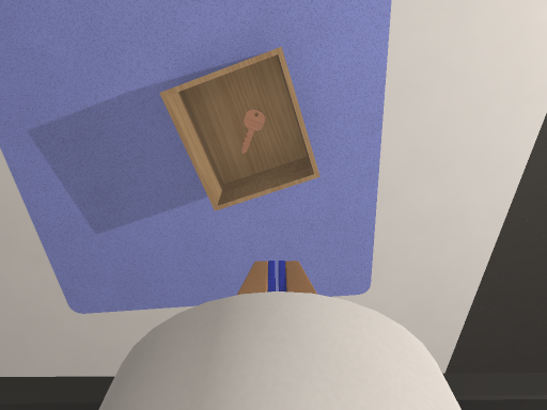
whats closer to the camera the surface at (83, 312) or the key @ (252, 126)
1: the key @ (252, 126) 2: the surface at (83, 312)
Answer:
1: the key @ (252, 126)
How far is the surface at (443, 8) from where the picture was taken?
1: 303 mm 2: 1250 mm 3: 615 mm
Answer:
1: 303 mm
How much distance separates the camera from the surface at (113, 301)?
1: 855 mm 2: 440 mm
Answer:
2: 440 mm
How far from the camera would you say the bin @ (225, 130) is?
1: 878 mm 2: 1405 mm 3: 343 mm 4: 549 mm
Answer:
3: 343 mm
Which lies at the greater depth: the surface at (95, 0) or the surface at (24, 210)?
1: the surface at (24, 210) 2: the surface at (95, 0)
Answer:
1: the surface at (24, 210)
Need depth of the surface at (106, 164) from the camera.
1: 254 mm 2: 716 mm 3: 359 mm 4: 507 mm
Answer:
3: 359 mm
